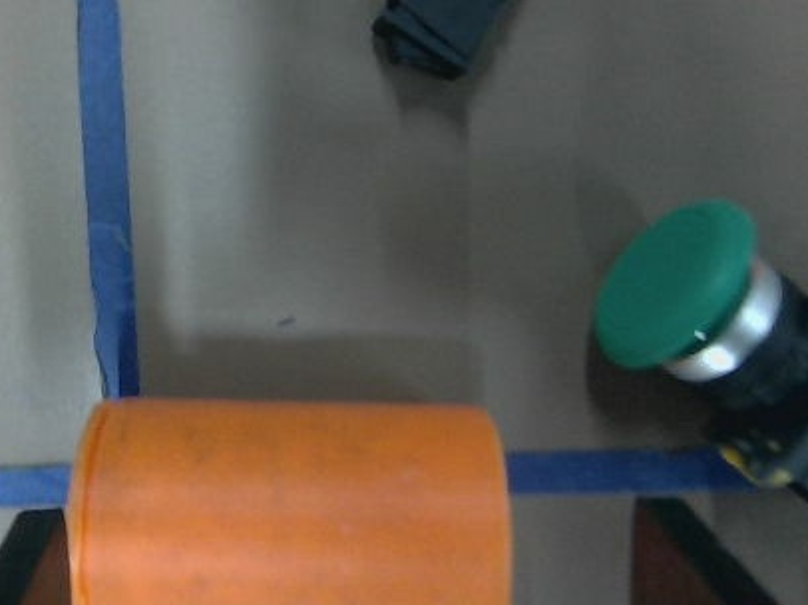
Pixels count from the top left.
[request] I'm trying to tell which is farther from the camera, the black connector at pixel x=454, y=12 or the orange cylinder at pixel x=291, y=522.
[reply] the black connector
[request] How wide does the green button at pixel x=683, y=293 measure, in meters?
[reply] Just about 0.038 meters.
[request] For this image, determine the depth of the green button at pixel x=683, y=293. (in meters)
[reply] The depth is 0.173 meters.
